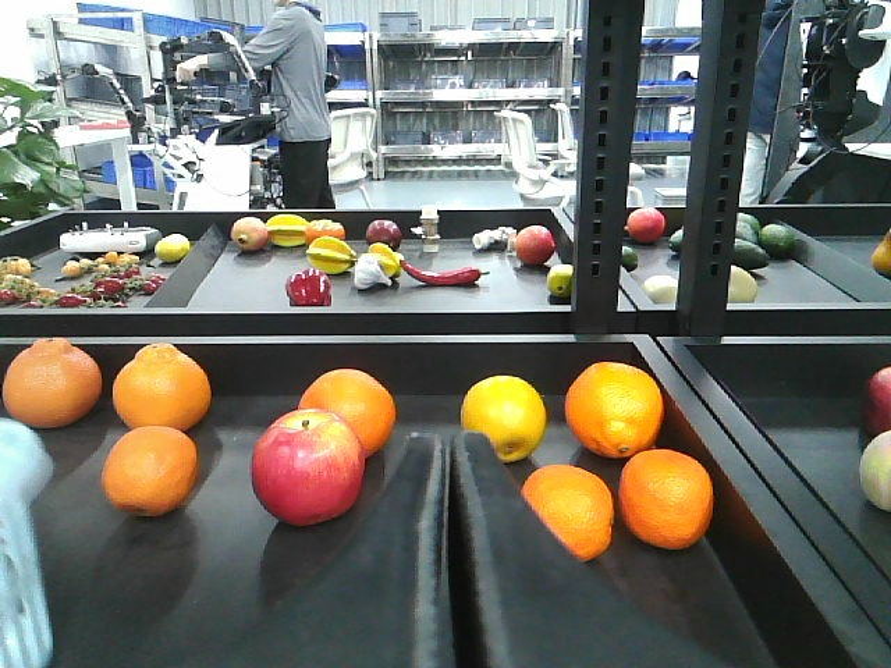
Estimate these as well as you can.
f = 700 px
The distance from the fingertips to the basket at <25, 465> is 0.378 metres.
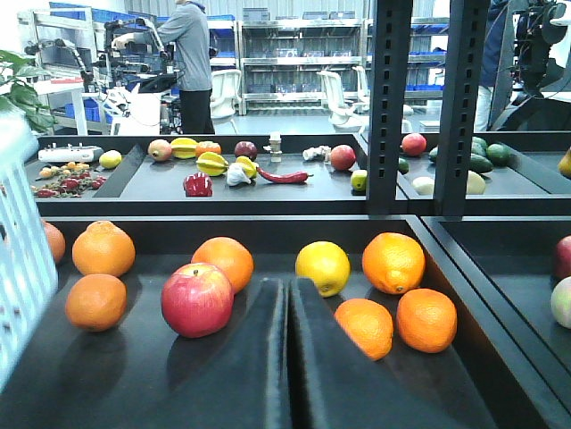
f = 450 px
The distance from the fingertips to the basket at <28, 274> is 0.406 metres.
